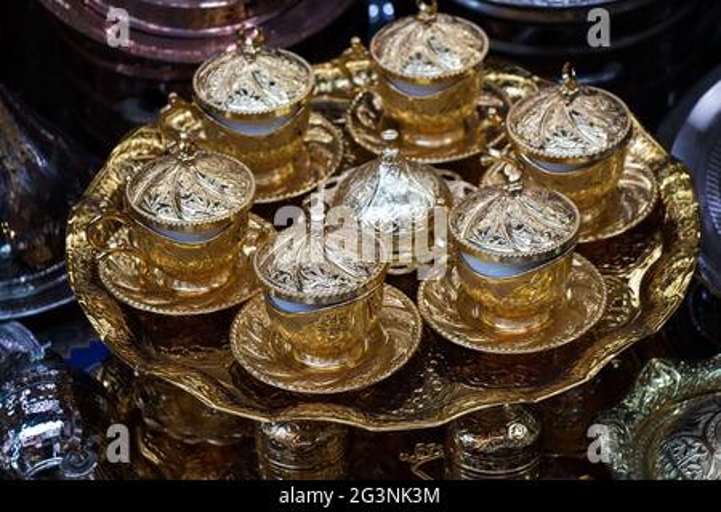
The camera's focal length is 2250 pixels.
The estimated depth of the domed cup lid at pixel 515,221 from the camera is 1.32 m.
The depth of the gold saucer at pixel 326,381 is 1.31 m.
Relative to the camera, the gold serving tray sits at a depth of 1.35 m.
The photo places the spot at pixel 114,392 at a depth of 1.41 m.
